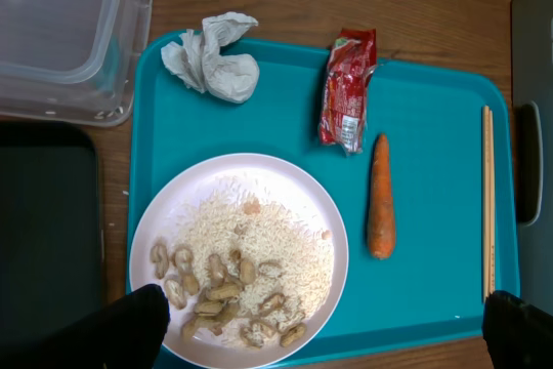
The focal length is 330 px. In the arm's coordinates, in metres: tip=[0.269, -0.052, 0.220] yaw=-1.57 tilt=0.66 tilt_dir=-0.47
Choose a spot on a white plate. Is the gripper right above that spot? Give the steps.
White plate: pixel (281, 183)
Spot straight below the gripper: (244, 249)
Error right in the picture ≈ 0.031 m
Error up in the picture ≈ 0.060 m
Picture right, in the arm's axes = (cos(yaw), sin(yaw)) = (cos(-1.57), sin(-1.57)) = (0.001, -1.000)
Picture up, in the arm's axes = (-sin(yaw), cos(yaw)) = (1.000, 0.001)
Move = error right · picture right + error up · picture up = 0.031 · (0.001, -1.000) + 0.060 · (1.000, 0.001) = (0.060, -0.031) m
Goal = tip + move = (0.269, -0.052) + (0.060, -0.031) = (0.329, -0.083) m
Length of the move = √(0.060² + (-0.031)²) = 0.068 m
Lined up (within 0.02 m)? 0.068 ≥ 0.02, so no
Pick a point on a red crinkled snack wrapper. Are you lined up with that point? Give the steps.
Red crinkled snack wrapper: pixel (351, 62)
Spot straight below the gripper: (244, 249)
Error right in the picture ≈ 0.097 m
Error up in the picture ≈ 0.187 m
Picture right, in the arm's axes = (cos(yaw), sin(yaw)) = (cos(-1.57), sin(-1.57)) = (0.001, -1.000)
Picture up, in the arm's axes = (-sin(yaw), cos(yaw)) = (1.000, 0.001)
Move = error right · picture right + error up · picture up = 0.097 · (0.001, -1.000) + 0.187 · (1.000, 0.001) = (0.187, -0.097) m
Goal = tip + move = (0.269, -0.052) + (0.187, -0.097) = (0.456, -0.149) m
Length of the move = √(0.187² + (-0.097)²) = 0.211 m
Lined up (within 0.02 m)? 0.211 ≥ 0.02, so no
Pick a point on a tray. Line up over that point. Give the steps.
Tray: pixel (411, 303)
Spot straight below the gripper: (244, 249)
Error right in the picture ≈ 0.180 m
Error up in the picture ≈ -0.062 m
Picture right, in the arm's axes = (cos(yaw), sin(yaw)) = (cos(-1.57), sin(-1.57)) = (0.001, -1.000)
Picture up, in the arm's axes = (-sin(yaw), cos(yaw)) = (1.000, 0.001)
Move = error right · picture right + error up · picture up = 0.180 · (0.001, -1.000) + (-0.062) · (1.000, 0.001) = (-0.062, -0.180) m
Goal = tip + move = (0.269, -0.052) + (-0.062, -0.180) = (0.207, -0.232) m
Length of the move = √((-0.062)² + (-0.180)²) = 0.190 m
Lined up before the move (within 0.02 m)? 0.190 ≥ 0.02, so no
